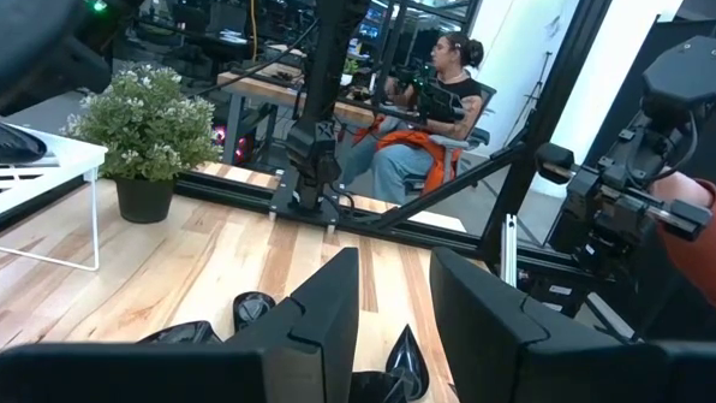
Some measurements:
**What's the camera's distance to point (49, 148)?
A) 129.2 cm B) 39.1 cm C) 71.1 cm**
B) 39.1 cm

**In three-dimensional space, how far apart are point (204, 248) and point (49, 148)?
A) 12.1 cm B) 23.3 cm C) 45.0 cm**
B) 23.3 cm

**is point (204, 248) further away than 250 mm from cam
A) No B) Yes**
B) Yes

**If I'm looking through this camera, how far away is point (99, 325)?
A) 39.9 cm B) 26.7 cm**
A) 39.9 cm

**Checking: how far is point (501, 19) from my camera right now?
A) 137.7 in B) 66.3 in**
A) 137.7 in

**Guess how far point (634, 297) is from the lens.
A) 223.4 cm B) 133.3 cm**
A) 223.4 cm

